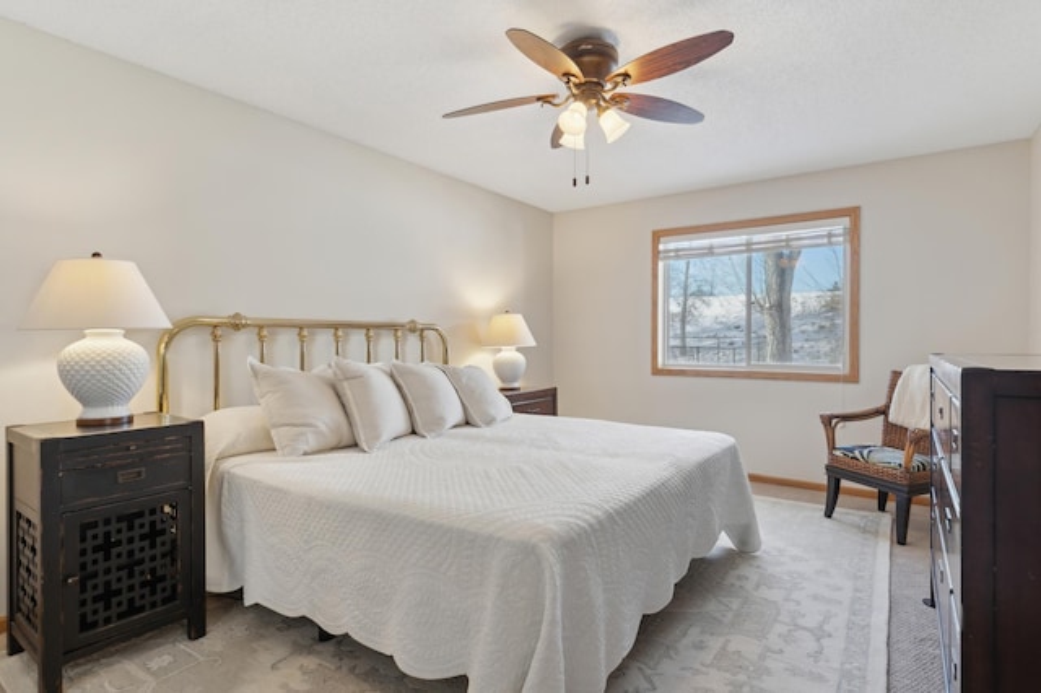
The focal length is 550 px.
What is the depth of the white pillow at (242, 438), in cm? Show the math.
Endpoints: (205, 463), (272, 441)
Real size ≈ 31.6 cm
Apparent size = √((272 - 205)² + (463 - 441)²) = 71 px
Distance from the camera = focal length × real size / apparent size = 550 × 31.6 / 71 = 244.8 cm
